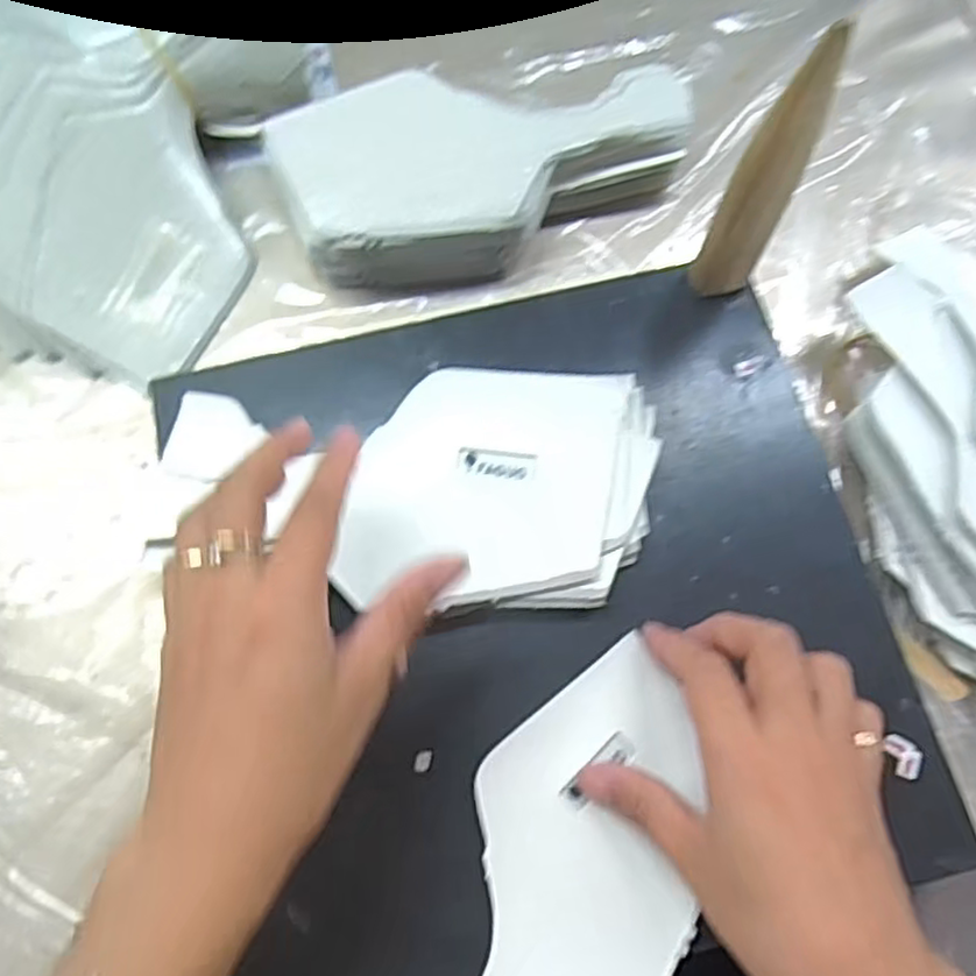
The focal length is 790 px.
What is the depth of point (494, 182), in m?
0.393
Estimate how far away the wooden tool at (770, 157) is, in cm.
34.1
